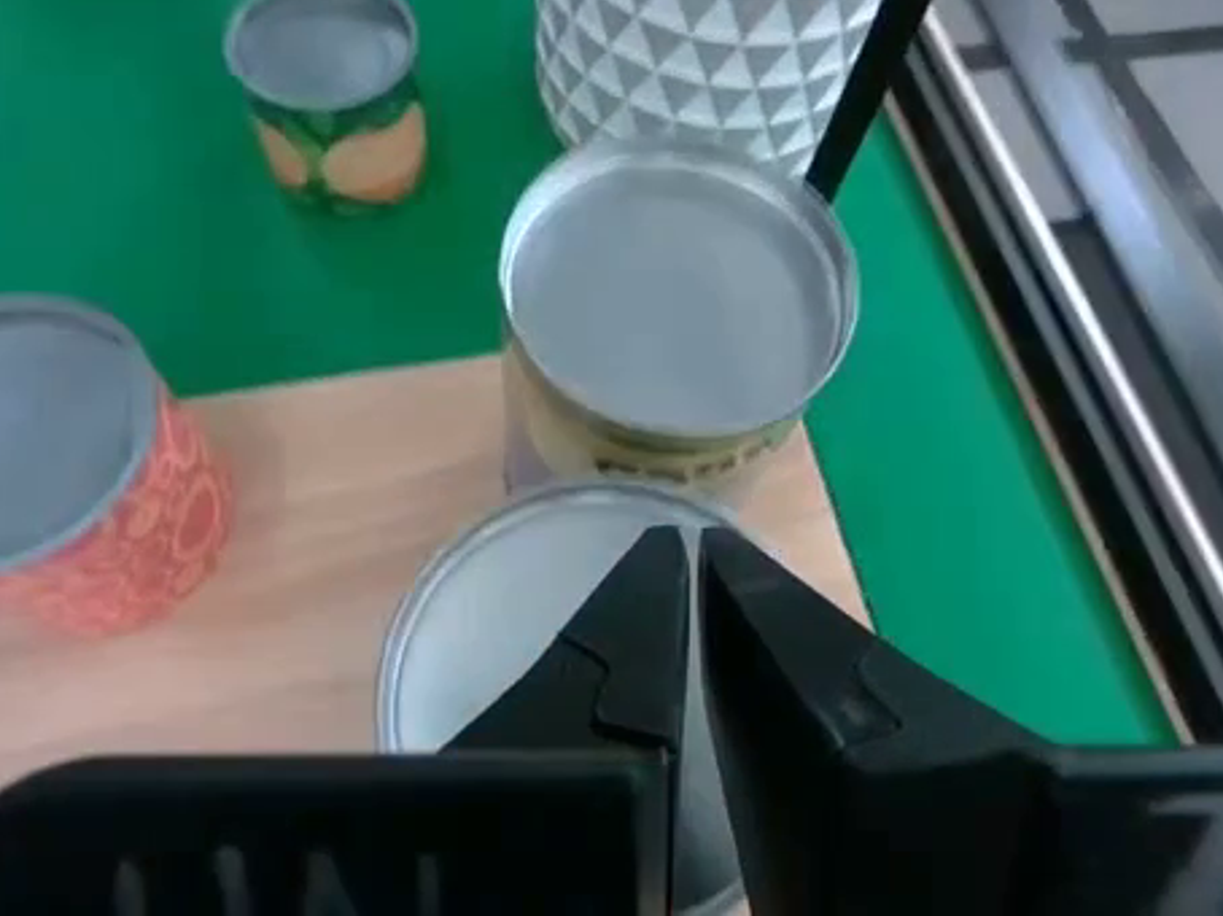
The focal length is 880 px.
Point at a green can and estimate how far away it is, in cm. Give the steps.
Pixel: (321, 39)
Edges: (248, 99), (414, 84)
Size in pixels = √((414 − 248)² + (99 − 84)²) = 167 px
Physical size ≈ 5.4 cm
Depth = focal length × physical size ÷ size in pixels = 880 × 5.4 ÷ 167 = 28.5 cm
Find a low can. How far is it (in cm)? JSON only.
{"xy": [497, 596], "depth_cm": 13.8}
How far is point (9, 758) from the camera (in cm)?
20.5
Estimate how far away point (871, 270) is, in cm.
34.8
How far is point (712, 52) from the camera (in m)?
0.273
